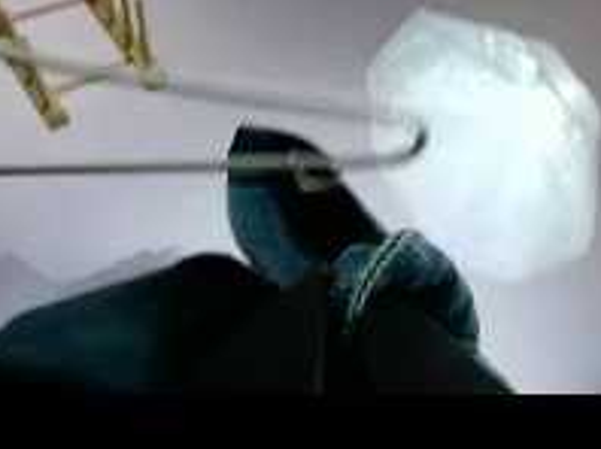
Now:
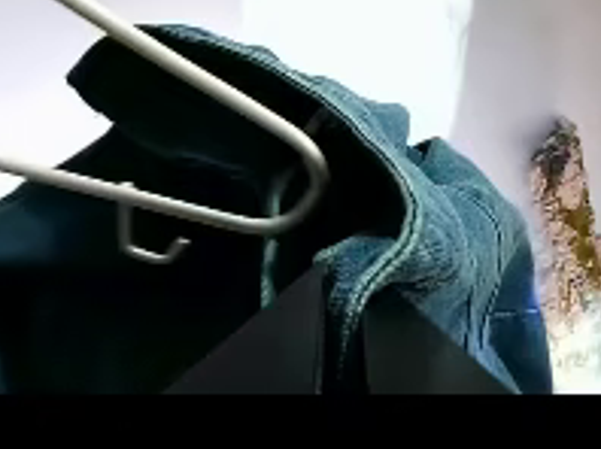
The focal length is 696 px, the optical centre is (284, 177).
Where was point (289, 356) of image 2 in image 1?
on the gripper
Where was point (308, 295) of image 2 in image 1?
on the gripper
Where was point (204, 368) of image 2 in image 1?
on the gripper
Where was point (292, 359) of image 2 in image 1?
on the gripper
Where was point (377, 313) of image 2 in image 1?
on the gripper
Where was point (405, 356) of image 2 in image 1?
on the gripper
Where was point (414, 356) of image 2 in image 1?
on the gripper
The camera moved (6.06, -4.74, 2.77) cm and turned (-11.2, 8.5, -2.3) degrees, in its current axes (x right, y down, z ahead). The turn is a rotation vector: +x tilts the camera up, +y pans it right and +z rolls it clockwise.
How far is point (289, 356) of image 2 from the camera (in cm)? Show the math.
Match in image 1: it moves with the camera, so can't triangulate
Depth ≈ 11.5 cm
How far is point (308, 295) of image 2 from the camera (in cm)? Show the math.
Match in image 1: it moves with the camera, so can't triangulate
Depth ≈ 14.1 cm
